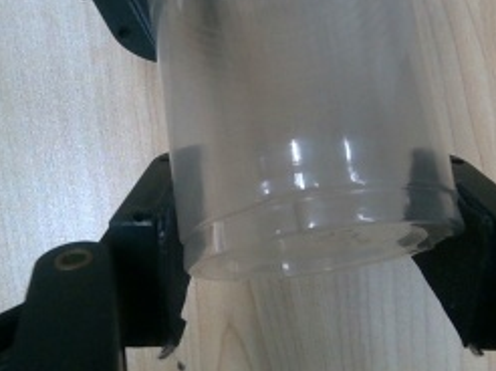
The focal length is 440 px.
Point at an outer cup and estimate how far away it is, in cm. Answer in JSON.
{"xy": [311, 164], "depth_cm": 6.9}
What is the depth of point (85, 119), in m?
0.171
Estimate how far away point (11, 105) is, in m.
0.167
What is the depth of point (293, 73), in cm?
7.2
